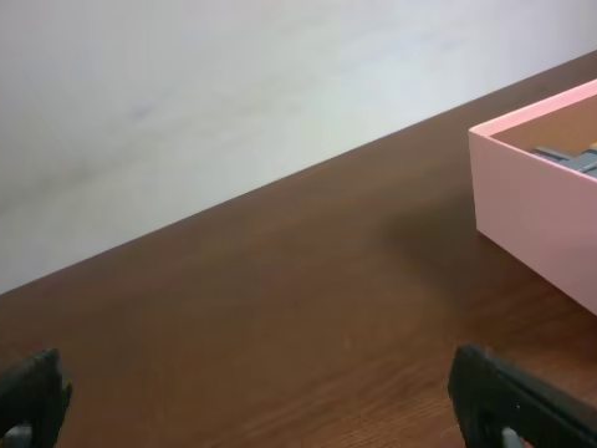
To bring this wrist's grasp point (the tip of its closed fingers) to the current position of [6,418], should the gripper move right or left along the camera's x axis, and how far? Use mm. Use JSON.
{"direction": "left", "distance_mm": 44}

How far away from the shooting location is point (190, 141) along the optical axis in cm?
58.2

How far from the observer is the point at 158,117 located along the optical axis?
21.92 inches

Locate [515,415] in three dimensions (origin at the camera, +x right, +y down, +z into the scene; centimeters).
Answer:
(3.9, 3.5, 7.6)

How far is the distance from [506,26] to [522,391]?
27.75 inches

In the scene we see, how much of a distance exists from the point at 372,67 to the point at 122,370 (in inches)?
20.44

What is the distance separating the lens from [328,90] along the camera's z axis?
604 mm

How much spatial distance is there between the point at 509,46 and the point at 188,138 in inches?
20.17

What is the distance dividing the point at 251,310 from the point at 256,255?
0.094m

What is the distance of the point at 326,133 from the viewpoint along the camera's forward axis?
0.631 meters

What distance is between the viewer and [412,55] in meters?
0.615

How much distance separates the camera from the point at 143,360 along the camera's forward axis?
14.78 inches

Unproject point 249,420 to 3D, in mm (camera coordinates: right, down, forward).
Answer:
(-36, 142, 289)

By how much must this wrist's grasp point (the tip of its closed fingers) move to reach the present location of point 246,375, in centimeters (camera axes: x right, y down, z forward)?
(-3.3, 8.9, 23.1)

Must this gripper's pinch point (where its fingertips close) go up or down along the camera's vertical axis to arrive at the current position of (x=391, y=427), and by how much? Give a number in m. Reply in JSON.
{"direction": "down", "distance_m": 0.093}

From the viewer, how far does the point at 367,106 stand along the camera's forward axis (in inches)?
24.79

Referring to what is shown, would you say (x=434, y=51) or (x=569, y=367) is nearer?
(x=569, y=367)

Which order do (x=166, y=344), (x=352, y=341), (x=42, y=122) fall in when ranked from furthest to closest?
(x=42, y=122) > (x=166, y=344) > (x=352, y=341)

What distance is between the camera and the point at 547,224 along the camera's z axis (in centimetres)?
29.5

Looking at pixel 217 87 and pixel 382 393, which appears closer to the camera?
pixel 382 393

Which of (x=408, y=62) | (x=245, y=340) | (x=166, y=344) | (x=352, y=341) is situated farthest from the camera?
(x=408, y=62)

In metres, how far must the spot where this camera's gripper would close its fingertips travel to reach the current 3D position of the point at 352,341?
0.242

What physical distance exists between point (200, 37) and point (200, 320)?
0.371m

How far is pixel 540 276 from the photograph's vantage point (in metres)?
0.325

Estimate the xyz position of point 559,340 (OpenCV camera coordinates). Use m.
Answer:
(0.169, 0.076, 0.277)

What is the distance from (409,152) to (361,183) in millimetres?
93

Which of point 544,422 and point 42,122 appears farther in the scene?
point 42,122
